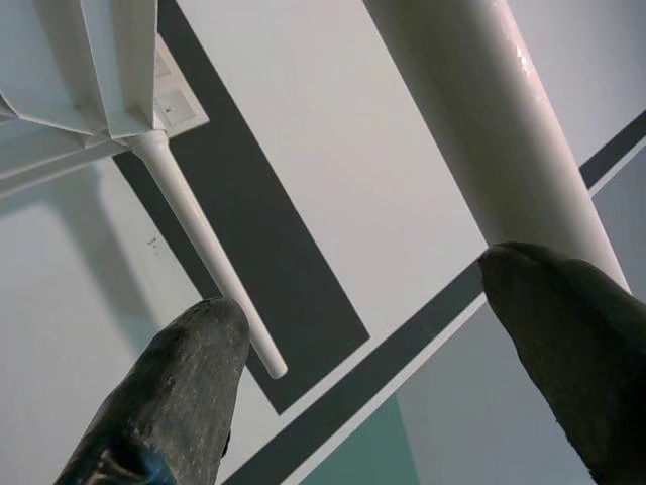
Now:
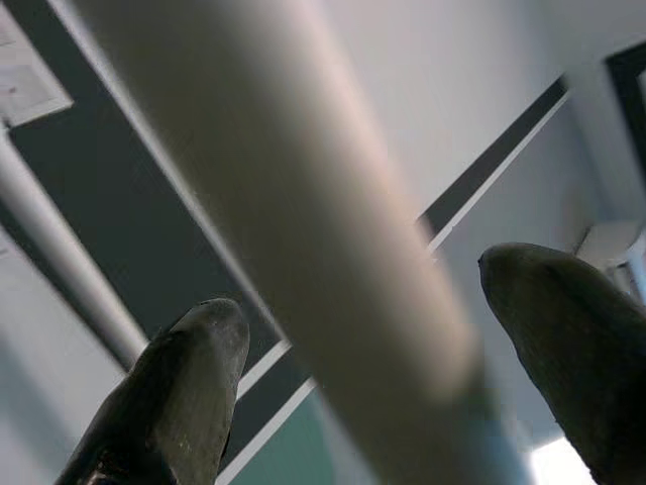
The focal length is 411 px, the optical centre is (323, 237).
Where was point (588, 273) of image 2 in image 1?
on the gripper
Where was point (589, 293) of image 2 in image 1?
on the gripper
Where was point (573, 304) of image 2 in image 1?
on the gripper
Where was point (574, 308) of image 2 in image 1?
on the gripper
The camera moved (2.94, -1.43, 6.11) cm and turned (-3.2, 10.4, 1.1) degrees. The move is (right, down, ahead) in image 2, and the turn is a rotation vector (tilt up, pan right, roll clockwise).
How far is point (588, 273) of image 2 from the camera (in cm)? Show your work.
Same point in image 1: it moves with the camera, so can't triangulate
Depth: about 7.1 cm
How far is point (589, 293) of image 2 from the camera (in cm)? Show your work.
Same point in image 1: it moves with the camera, so can't triangulate
Depth: about 6.8 cm
